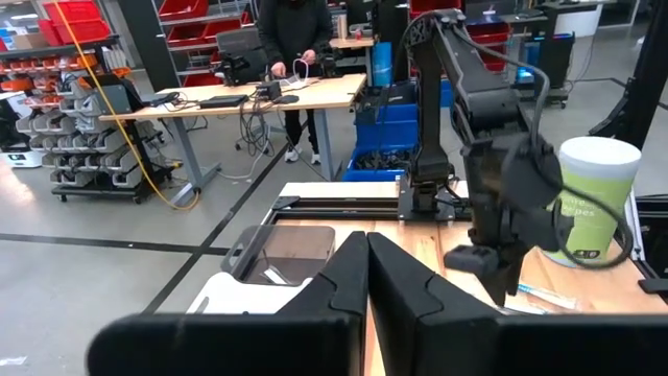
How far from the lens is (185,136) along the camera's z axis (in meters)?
2.688

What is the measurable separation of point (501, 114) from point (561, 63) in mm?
3911

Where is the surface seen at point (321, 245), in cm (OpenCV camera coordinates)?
(-3.0, 11.2, 69.1)

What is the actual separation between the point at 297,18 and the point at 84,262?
2.125m

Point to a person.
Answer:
[293,43]

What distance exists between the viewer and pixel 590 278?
58.3 cm

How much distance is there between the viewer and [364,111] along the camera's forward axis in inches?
91.73

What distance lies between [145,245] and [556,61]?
4117mm

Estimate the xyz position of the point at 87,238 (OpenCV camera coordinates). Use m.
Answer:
(-1.814, 0.346, 2.430)

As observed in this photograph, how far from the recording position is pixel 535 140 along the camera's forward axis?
33.6 cm

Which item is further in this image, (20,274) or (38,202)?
(38,202)

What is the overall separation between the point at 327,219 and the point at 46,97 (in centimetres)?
292.2

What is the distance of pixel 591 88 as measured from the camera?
3927 mm

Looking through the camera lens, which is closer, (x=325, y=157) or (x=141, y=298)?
(x=141, y=298)

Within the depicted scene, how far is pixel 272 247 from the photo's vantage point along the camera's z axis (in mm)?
751

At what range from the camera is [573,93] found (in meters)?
3.857

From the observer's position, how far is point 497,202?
1.304ft

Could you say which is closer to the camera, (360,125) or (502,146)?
(502,146)
